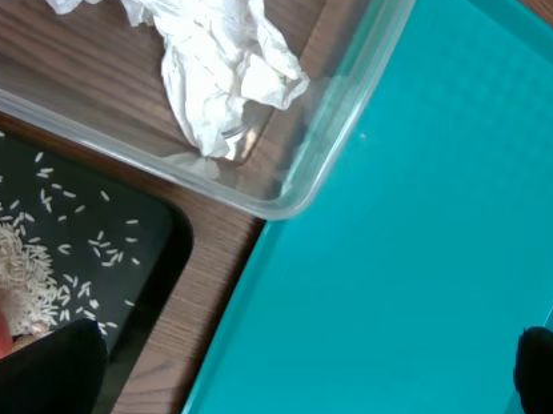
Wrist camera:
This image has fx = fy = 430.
> L/R offset to the teal tray at column 441, row 253 from the tips?
104 millimetres right
> Along the gripper's forward direction, how far do the fingertips have left to the teal tray at column 441, row 253?
218 millimetres
